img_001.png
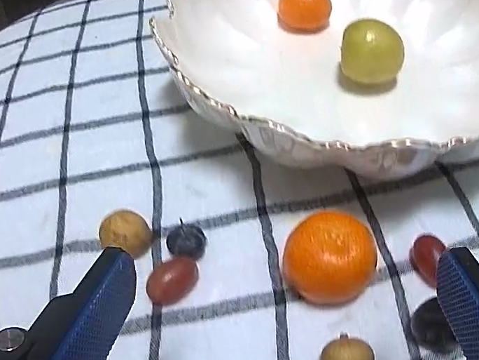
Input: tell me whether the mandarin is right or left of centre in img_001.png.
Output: Right.
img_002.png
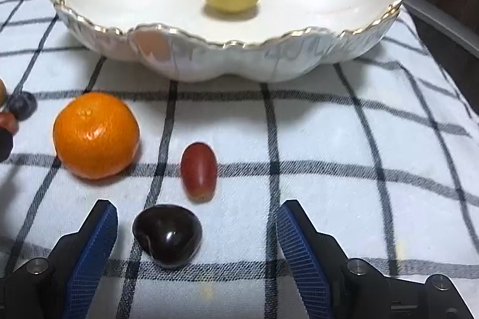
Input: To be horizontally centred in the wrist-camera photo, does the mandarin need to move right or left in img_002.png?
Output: Right.
